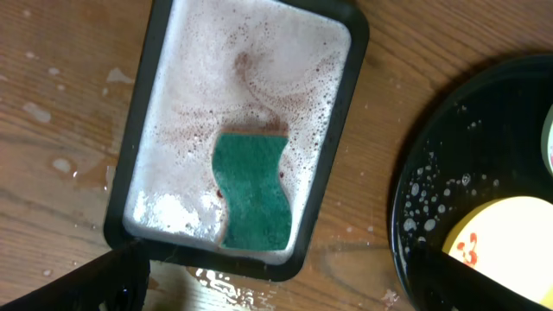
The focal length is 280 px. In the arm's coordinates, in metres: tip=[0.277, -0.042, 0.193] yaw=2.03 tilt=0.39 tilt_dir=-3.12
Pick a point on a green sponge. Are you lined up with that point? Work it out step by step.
Green sponge: pixel (246, 155)
Where the gripper would land: (245, 170)
Error right in the picture ≈ 0.001 m
Error up in the picture ≈ 0.015 m
Picture right, in the arm's axes = (cos(yaw), sin(yaw)) = (cos(2.03), sin(2.03)) = (-0.443, 0.896)
Picture up, in the arm's axes = (-sin(yaw), cos(yaw)) = (-0.896, -0.443)
Move = error right × picture right + error up × picture up = 0.001 × (-0.443, 0.896) + 0.015 × (-0.896, -0.443) = (-0.014, -0.006) m
Goal = tip + move = (0.277, -0.042) + (-0.014, -0.006) = (0.263, -0.048) m
Length of the move = √((-0.014)² + (-0.006)²) = 0.015 m
Lined up (within 0.02 m)? 0.015 < 0.02, so yes
